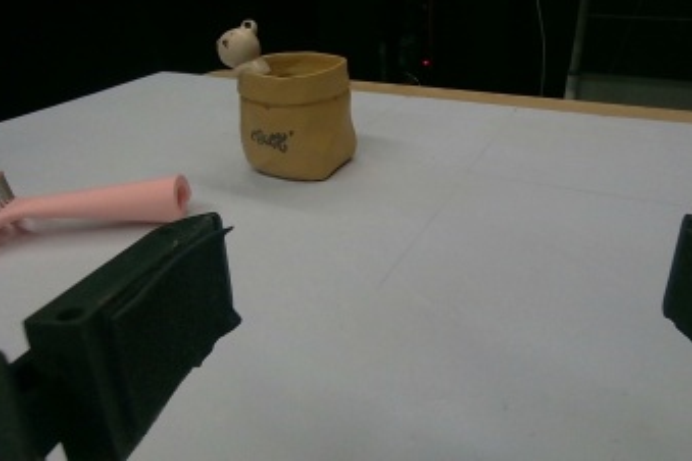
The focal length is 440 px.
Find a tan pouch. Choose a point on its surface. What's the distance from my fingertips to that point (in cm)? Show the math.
Where the fingertips would meet: at (444, 250), depth ~ 11.2 cm
Tan pouch: at (294, 117), depth ~ 29.4 cm
Ahead = object depth - fingertip depth = 29.4 - 11.2 = 18.2 cm
Right of the fingertips ~ -8.4 cm
Down from the fingertips ~ -7.5 cm
Total distance = sqrt(ahead**2 + right**2 + down**2) = sqrt(18.2**2 + (-8.4)**2 + (-7.5)**2) = 21.4 cm
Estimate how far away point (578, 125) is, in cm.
38.8
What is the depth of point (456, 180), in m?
0.31
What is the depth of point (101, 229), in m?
0.28
